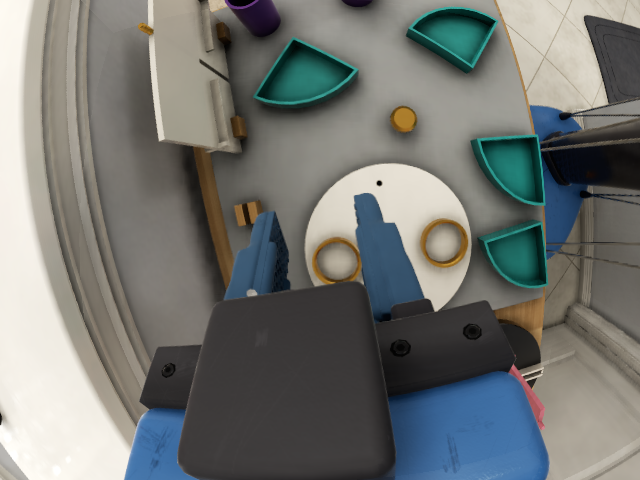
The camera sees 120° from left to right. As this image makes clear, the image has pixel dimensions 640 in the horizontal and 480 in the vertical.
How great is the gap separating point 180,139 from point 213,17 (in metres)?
0.21

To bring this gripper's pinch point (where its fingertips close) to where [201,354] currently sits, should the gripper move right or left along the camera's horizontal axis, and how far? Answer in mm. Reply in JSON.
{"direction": "left", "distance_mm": 20}

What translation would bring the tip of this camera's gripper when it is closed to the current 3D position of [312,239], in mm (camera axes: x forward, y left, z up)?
(179, 8, -7)

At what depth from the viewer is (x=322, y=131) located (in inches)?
12.99

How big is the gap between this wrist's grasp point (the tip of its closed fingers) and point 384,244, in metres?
0.05

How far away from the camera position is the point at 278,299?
0.182 ft

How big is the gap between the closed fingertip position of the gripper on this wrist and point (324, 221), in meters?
0.17

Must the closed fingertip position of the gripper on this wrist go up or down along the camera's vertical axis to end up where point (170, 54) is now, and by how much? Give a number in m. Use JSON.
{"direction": "up", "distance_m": 0.144}

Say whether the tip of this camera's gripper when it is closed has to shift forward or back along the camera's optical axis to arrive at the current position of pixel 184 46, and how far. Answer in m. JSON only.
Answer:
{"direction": "forward", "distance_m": 0.063}

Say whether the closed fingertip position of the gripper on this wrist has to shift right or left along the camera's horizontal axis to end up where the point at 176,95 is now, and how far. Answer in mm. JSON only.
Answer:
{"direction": "left", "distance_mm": 114}

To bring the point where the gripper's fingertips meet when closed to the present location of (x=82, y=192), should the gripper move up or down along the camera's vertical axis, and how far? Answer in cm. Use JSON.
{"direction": "up", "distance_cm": 2.8}

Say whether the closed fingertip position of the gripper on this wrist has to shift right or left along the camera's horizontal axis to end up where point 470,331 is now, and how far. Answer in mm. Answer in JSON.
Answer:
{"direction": "right", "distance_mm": 36}

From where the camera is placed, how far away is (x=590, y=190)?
3.111ft

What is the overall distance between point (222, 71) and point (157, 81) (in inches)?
5.93

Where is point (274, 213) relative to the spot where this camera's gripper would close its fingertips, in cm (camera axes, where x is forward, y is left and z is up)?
(-0.8, 2.2, 0.5)

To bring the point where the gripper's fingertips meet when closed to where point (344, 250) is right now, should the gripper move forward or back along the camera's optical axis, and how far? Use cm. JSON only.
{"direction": "forward", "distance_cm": 17.7}

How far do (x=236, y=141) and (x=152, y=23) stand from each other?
0.564 ft

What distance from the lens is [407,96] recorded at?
1.019 feet

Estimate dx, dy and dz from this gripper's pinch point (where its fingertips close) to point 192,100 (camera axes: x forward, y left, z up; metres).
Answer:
(0.075, 0.111, 0.115)

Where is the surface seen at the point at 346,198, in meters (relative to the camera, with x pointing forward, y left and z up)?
(0.324, -0.028, 0.044)
